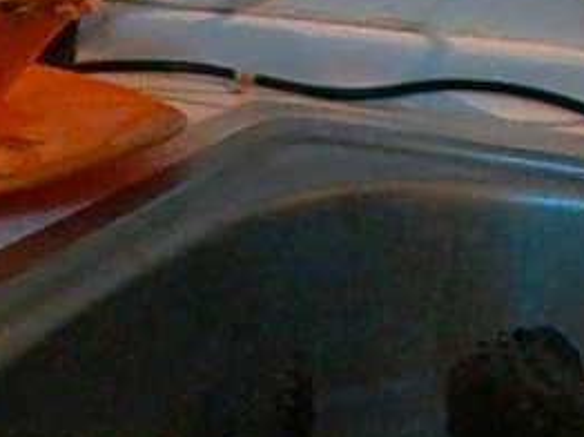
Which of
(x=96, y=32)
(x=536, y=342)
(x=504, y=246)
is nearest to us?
(x=536, y=342)

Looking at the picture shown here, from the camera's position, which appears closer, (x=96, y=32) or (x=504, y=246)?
(x=504, y=246)

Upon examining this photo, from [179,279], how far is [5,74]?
9.5 cm

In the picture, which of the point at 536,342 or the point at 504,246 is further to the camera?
the point at 504,246

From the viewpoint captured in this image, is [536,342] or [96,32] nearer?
[536,342]

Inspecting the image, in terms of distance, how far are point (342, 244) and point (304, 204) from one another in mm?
22

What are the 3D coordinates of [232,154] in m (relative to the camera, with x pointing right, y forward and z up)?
(-0.024, 0.362, 0.025)

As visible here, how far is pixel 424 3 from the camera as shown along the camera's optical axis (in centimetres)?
45.0

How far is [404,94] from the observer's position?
447mm

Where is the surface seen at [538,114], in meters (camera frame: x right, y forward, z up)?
(0.117, 0.422, 0.049)

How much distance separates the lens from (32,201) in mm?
302

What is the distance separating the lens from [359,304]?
0.348 m

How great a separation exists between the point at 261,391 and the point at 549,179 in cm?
29.3

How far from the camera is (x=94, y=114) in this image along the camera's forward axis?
35.9cm

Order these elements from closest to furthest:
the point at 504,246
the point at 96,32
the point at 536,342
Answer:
the point at 536,342, the point at 504,246, the point at 96,32

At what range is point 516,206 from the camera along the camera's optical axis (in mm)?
350

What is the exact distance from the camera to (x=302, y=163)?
14.26 inches

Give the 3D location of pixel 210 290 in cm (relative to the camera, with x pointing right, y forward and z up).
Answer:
(-2.7, 29.7, -2.4)

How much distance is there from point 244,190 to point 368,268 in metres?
0.058

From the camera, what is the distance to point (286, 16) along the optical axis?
18.92 inches

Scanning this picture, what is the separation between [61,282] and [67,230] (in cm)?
3.6

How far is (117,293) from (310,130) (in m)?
0.161

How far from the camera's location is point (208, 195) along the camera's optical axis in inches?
12.71
